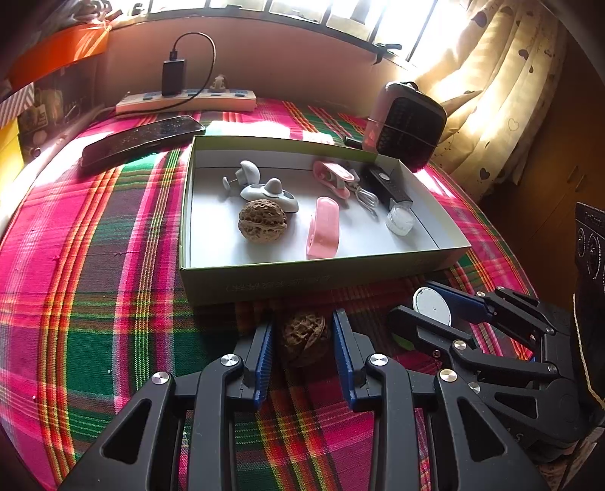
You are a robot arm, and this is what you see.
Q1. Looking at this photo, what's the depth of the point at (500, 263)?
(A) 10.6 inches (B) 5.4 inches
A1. A

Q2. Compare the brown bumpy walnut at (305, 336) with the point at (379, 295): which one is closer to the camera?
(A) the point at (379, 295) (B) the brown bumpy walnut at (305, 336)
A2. B

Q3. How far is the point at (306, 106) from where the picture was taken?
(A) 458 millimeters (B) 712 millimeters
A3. A

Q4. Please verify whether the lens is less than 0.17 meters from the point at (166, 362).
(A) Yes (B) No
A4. A

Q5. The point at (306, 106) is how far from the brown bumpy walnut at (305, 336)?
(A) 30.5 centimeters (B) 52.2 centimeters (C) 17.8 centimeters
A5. B

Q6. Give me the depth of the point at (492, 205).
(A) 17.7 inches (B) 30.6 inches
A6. B

